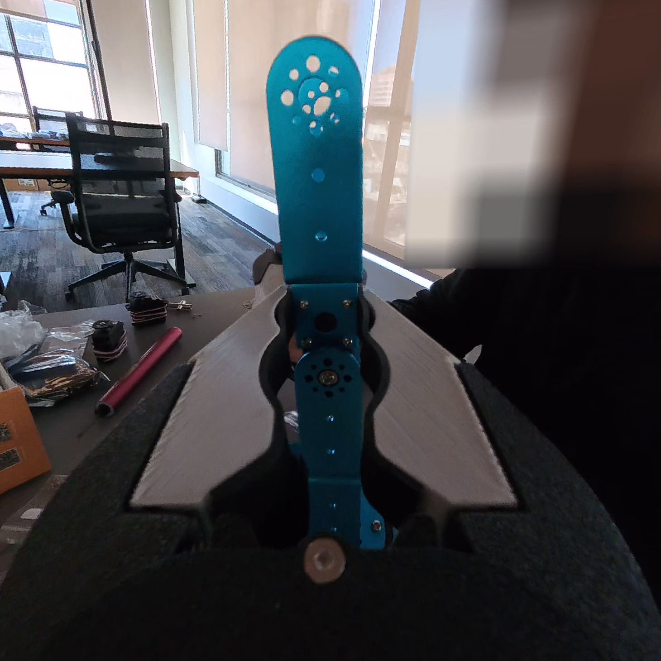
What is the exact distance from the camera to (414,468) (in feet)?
0.226

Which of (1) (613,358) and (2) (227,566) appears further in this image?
(1) (613,358)

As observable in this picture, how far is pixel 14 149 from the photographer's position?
3034 millimetres

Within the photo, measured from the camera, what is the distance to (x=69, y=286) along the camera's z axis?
2.106m

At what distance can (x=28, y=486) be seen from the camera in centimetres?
29.5

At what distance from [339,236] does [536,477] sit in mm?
84

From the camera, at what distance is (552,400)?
0.376m

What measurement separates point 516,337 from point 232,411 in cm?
40.2

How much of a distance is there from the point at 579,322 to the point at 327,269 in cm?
32.4

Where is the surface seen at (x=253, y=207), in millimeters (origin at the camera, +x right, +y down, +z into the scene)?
(-784, -1280, 3740)

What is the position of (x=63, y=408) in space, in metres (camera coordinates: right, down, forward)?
(-0.270, 0.078, 0.372)

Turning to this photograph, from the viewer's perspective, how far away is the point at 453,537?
63 millimetres

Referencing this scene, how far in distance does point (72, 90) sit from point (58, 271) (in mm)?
3811

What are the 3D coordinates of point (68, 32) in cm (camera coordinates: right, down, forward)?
(-323.2, -369.1, 442.8)

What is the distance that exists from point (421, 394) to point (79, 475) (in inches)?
2.78

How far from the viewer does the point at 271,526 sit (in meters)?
0.217

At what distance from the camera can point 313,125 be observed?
0.342ft

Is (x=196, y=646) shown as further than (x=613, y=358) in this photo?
No

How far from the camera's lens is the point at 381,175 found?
231.8 cm

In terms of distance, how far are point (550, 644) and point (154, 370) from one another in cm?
46.6
